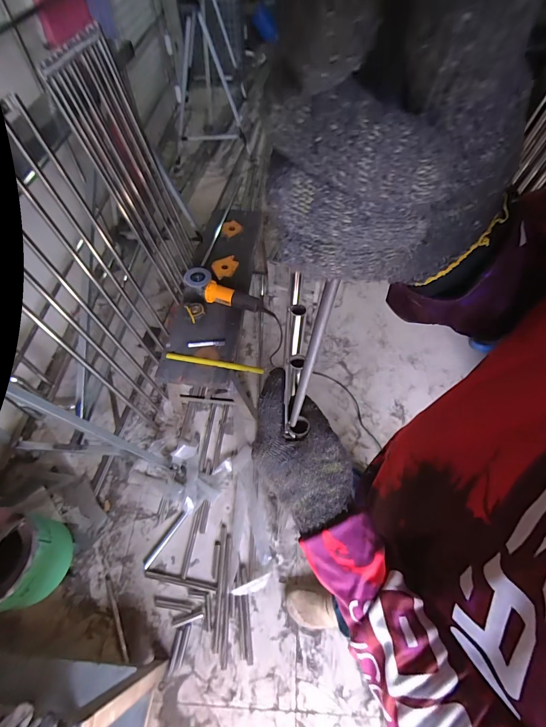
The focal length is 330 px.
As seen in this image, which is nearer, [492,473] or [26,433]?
[492,473]

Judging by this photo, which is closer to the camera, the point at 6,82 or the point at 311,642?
the point at 311,642

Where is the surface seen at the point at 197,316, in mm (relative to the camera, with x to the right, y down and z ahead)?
(-269, -166, 1171)

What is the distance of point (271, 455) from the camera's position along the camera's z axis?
11.55 inches

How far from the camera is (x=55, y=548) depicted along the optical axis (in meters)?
0.93

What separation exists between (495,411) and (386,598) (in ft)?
0.53

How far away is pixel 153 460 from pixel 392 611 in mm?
1047

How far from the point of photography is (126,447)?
41.27 inches

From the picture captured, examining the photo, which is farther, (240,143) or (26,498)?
(240,143)

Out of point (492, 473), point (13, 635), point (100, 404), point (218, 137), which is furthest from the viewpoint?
point (218, 137)

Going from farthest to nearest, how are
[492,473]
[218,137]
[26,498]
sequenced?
[218,137], [26,498], [492,473]

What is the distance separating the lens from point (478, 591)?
20.2 centimetres

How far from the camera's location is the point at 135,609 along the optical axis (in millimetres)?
1049

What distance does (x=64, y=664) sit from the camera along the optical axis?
34.75 inches

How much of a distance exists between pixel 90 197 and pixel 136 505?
143.1 cm

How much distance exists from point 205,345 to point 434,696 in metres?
1.02

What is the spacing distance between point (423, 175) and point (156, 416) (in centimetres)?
142.3

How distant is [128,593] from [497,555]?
48.45 inches

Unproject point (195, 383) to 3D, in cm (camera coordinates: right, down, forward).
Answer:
(-25.1, 6.5, 106.4)

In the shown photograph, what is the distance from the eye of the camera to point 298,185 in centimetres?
11.4

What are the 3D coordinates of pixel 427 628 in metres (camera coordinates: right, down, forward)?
(0.113, 0.194, 0.241)

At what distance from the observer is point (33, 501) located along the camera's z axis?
1.21 meters

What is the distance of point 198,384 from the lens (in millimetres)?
1070
